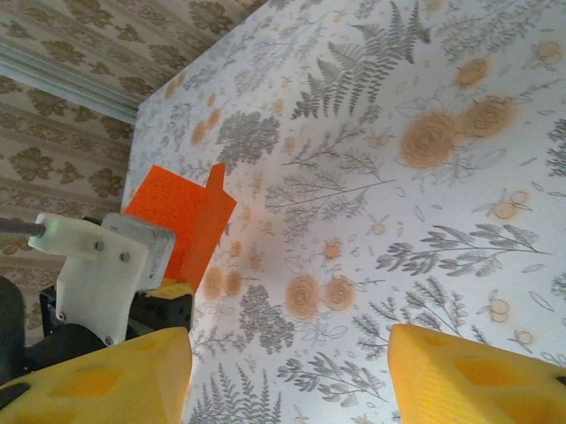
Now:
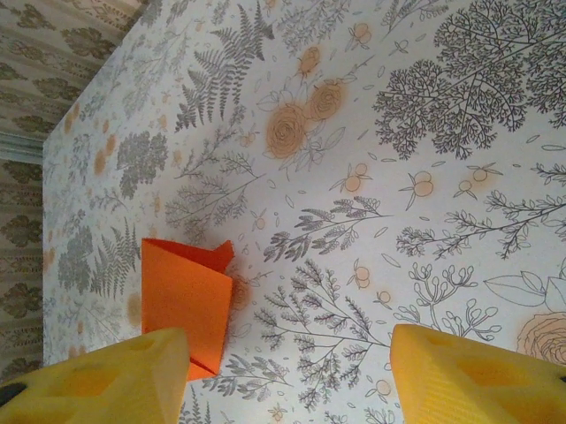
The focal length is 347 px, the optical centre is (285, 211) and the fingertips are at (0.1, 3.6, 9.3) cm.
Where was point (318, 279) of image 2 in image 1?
[441, 300]
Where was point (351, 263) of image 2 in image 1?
[487, 293]
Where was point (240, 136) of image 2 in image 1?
[370, 136]
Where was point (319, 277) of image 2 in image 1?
[442, 299]
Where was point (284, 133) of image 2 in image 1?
[425, 143]
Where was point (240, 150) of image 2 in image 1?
[367, 150]
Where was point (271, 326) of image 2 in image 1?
[372, 335]
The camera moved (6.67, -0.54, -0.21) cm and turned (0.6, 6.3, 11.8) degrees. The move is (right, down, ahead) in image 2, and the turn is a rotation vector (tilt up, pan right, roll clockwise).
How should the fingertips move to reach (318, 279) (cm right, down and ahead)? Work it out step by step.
Same point in image 1: (441, 300)
Lens distortion: small
With the camera's turn undone = (441, 300) rotated by (-0.6, -6.3, -11.8) degrees = (412, 271)
Disparity in x = 412 - 318 = 94 px
Pixels from centre = 412 - 285 = 127 px
Depth = (focal length × move right - pixels from centre × move ahead) / disparity = (347 × 6.67 - 127 × (-0.21)) / 94 = (2314.49 - (-26.67)) / 94 = 2341.16 / 94 = 24.9 cm
Right of the camera = (x - centre x) × depth / focal length = (318 - 285) × 24.9 / 347 = 2.4 cm
Down from the camera = (y - centre y) × depth / focal length = (279 - 211) × 24.9 / 347 = 4.9 cm
From the fingertips = (right, down, depth) - fingertips = (2.4, 4.9, 24.9) - (0.1, 3.6, 9.3) = (2.3, 1.3, 15.6) cm
Would the fingertips close on that exact spot? no
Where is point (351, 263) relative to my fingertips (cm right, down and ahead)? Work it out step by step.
Same point in image 1: (487, 293)
Lens distortion: small
With the camera's turn undone = (487, 293) rotated by (-0.6, -6.3, -11.8) degrees = (451, 255)
Disparity in x = 451 - 351 = 100 px
Pixels from centre = 451 - 285 = 166 px
Depth = (focal length × move right - pixels from centre × move ahead) / disparity = (347 × 6.67 - 166 × (-0.21)) / 100 = (2314.49 - (-34.86)) / 100 = 2349.35 / 100 = 23.5 cm
Right of the camera = (x - centre x) × depth / focal length = (351 - 285) × 23.5 / 347 = 4.5 cm
Down from the camera = (y - centre y) × depth / focal length = (263 - 211) × 23.5 / 347 = 3.5 cm
From the fingertips = (right, down, depth) - fingertips = (4.5, 3.5, 23.5) - (0.1, 3.6, 9.3) = (4.4, -0.1, 14.2) cm
Would the fingertips close on that exact spot? no
